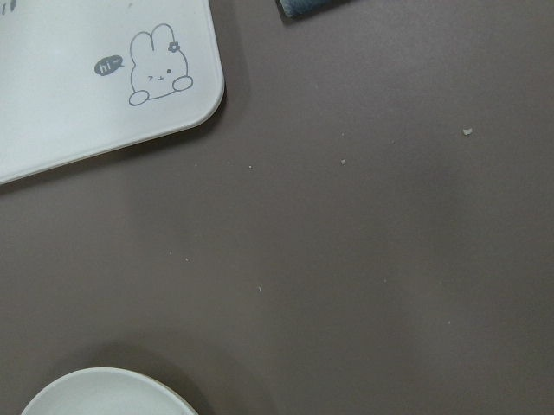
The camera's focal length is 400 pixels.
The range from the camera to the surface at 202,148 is 12.7 inches.
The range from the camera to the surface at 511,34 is 10.7 inches.
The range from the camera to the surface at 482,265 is 10.5 inches.
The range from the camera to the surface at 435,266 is 10.8 inches.
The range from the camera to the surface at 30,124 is 14.4 inches.
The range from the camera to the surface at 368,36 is 11.7 inches.
